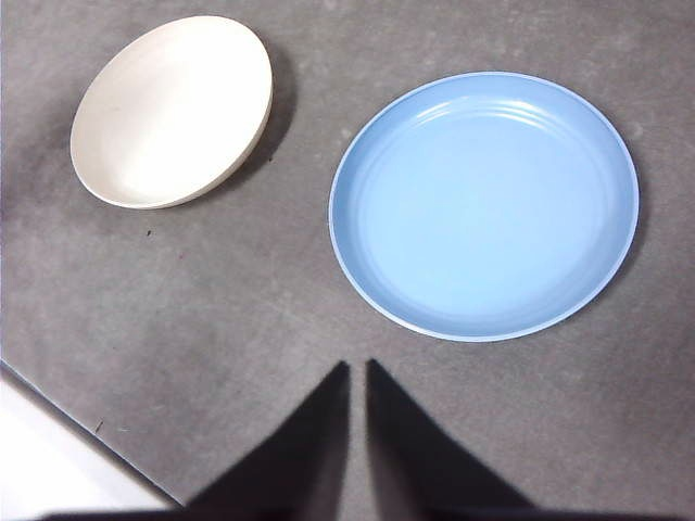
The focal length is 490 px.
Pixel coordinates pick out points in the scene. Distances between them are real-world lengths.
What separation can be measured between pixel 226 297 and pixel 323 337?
87mm

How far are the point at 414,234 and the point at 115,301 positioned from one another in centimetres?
25.2

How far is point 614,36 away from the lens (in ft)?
1.218

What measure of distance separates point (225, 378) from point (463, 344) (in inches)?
6.75

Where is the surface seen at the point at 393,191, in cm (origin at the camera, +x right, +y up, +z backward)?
(2.8, 5.1, -36.5)

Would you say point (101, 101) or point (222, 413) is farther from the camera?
point (101, 101)

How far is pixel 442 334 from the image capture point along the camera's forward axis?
308mm

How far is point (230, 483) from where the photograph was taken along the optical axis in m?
0.072

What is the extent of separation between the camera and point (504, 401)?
0.302m

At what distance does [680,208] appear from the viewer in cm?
31.5

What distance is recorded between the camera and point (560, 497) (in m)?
0.277

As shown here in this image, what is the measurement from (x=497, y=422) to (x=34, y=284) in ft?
1.324

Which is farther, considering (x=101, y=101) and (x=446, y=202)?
(x=101, y=101)

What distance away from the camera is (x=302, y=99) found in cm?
43.0

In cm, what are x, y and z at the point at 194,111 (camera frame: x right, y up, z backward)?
(-14.9, 13.7, -45.3)

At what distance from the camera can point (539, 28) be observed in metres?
0.392
